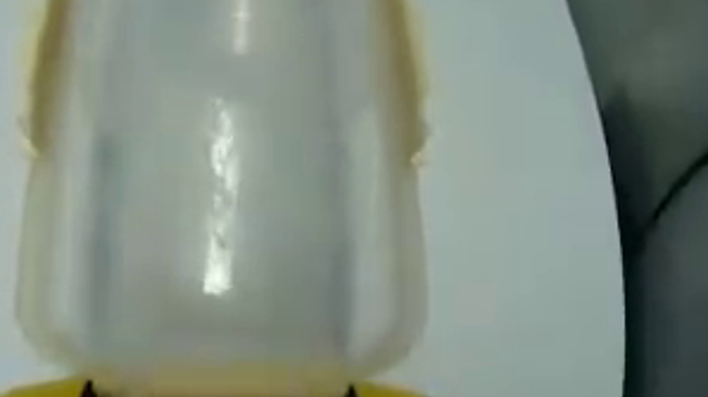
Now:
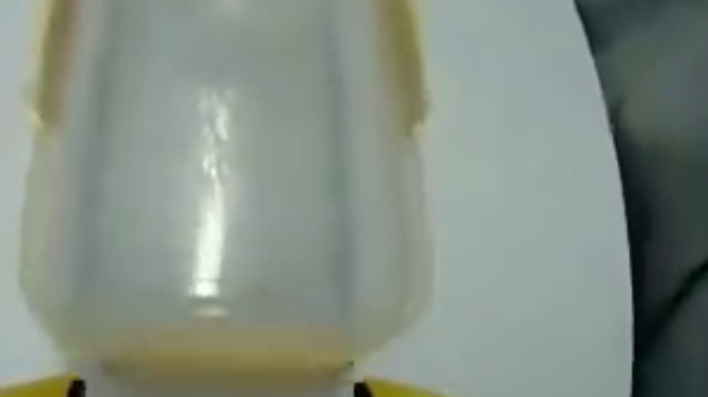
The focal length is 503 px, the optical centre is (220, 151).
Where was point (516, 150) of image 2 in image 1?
[485, 53]
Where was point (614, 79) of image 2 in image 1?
[582, 11]
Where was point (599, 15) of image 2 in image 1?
out of view
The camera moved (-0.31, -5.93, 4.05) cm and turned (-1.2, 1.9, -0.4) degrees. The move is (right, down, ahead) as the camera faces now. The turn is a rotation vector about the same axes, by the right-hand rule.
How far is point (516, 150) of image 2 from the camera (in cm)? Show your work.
Same point in image 1: (485, 53)
Lens distortion: too large to triangulate
Depth by eye ≈ 21.3 cm
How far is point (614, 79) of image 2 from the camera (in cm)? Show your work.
Same point in image 1: (582, 11)
Lens distortion: too large to triangulate
Depth by eye ≈ 25.0 cm
